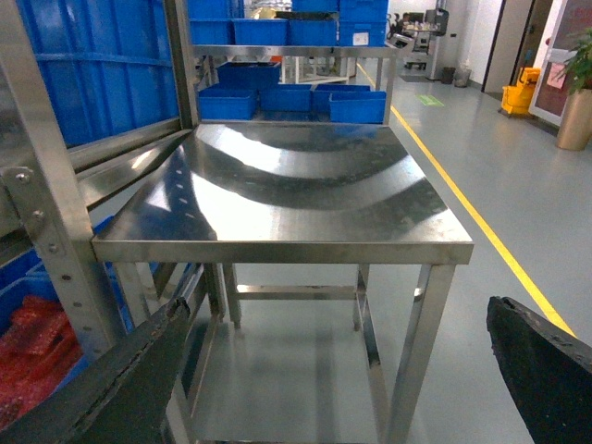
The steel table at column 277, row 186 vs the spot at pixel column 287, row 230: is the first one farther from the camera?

Yes

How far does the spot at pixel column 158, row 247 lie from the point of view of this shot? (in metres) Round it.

The depth is 0.52 metres.

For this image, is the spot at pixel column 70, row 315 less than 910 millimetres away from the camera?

Yes

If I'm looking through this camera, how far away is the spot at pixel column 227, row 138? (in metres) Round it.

It's 0.94 metres away.

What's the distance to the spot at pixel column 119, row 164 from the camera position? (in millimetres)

About 623 millimetres.

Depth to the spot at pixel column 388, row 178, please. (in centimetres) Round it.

Around 72 centimetres.

